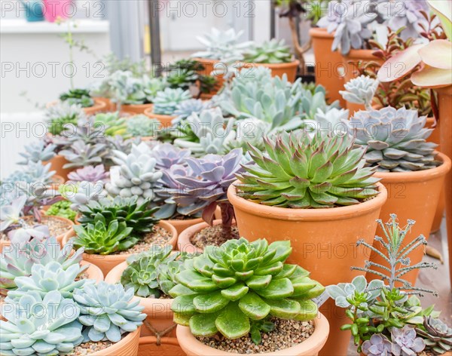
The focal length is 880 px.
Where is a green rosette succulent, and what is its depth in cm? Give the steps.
Location: (242, 290)
Opposite edges: (174, 297), (317, 282)
Size in pixels = √((317 - 174)² + (297 - 282)²) = 144 px
Actual size ≈ 13.6 cm
Depth = focal length · actual size / size in pixels = 880 · 13.6 / 144 = 83.1 cm
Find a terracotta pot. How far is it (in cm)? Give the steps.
Location: (411, 206)
Opposite edges: (378, 278), (440, 153)
Size in pixels = √((440 - 378)² + (278 - 153)²) = 140 px
Actual size ≈ 16.1 cm
Depth = focal length · actual size / size in pixels = 880 · 16.1 / 140 = 101.2 cm
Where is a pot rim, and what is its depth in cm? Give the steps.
Location: (307, 212)
Opposite edges: (230, 203), (380, 207)
Size in pixels = √((380 - 230)² + (207 - 203)²) = 150 px
Actual size ≈ 15.1 cm
Depth = focal length · actual size / size in pixels = 880 · 15.1 / 150 = 88.6 cm
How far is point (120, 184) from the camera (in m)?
1.118
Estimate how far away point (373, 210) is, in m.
0.902
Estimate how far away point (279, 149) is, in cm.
90.3
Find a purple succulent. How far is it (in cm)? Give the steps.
Location: (89, 174)
Opposite edges: (68, 176), (108, 173)
Size in pixels = √((108 - 68)² + (176 - 173)²) = 40 px
Actual size ≈ 5.8 cm
Depth = focal length · actual size / size in pixels = 880 · 5.8 / 40 = 127.6 cm
